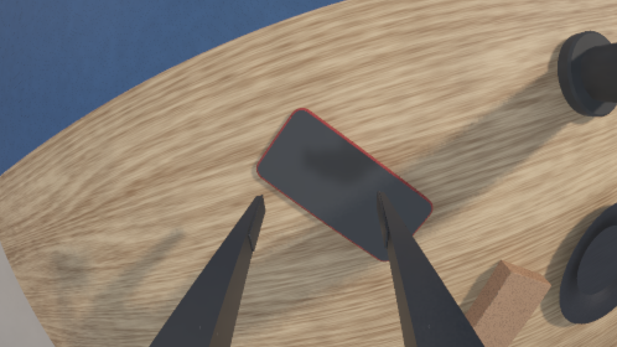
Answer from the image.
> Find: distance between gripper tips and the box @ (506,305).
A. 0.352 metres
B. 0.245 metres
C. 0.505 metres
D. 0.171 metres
B
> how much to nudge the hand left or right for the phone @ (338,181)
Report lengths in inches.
Right 0.5 inches
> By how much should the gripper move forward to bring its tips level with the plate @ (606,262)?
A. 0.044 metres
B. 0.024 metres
A
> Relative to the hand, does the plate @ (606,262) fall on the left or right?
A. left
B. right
B
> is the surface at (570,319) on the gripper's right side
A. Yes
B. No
A
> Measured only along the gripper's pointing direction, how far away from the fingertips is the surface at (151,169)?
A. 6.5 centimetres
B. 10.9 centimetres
B
